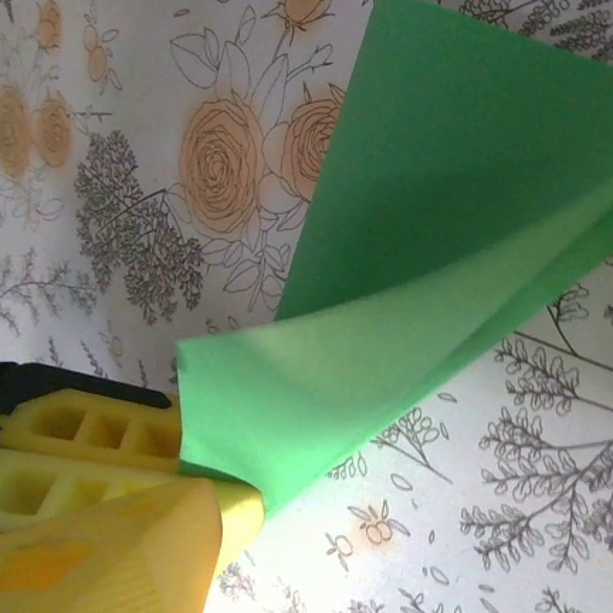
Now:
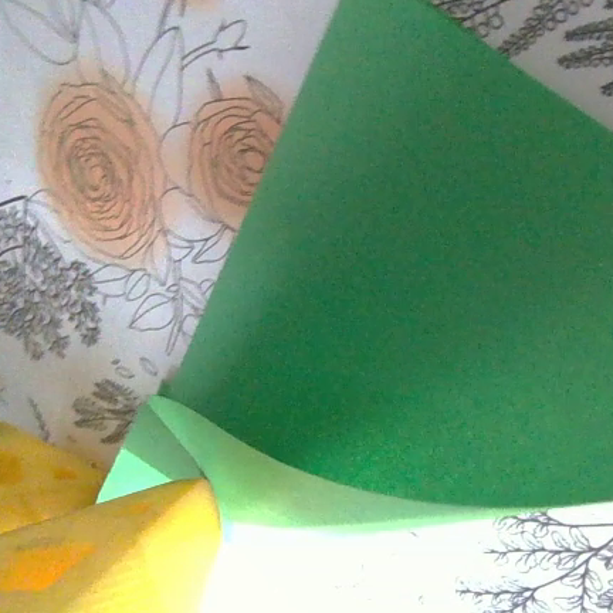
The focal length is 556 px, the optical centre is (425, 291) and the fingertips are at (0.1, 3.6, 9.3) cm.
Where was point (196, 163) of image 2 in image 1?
[287, 152]
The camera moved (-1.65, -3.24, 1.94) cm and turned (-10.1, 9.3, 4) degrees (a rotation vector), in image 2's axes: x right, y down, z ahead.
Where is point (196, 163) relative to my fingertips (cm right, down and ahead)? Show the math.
Same point in image 1: (287, 152)
Lens distortion: small
With the camera's turn undone = (287, 152) rotated by (10.1, -9.3, -4) degrees = (159, 45)
Shift in y = 45 - 163 = -118 px
Pixels from centre = 45 - 291 = -246 px
Depth = (focal length * move down - pixels from centre * move ahead) / shift = (556 * (-3.24) - (-246) * 1.94) / (-118) = (-1801.44 - (-477.24)) / (-118) = -1324.2 / (-118) = 11.2 cm
Right of the camera = (x - centre x) * depth / focal length = (196 - 425) * 11.2 / 556 = -4.6 cm
Down from the camera = (y - centre y) * depth / focal length = (163 - 291) * 11.2 / 556 = -2.6 cm
Offset = (right, down, depth) - fingertips = (-4.6, -2.6, 11.2) - (0.1, 3.6, 9.3) = (-4.7, -6.2, 1.9) cm
Would closing now pinch that exact spot? no
